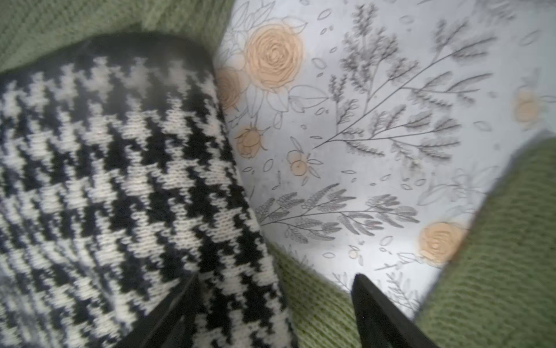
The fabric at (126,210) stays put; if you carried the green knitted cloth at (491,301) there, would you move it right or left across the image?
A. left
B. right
A

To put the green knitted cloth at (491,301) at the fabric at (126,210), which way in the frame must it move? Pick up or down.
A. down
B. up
B

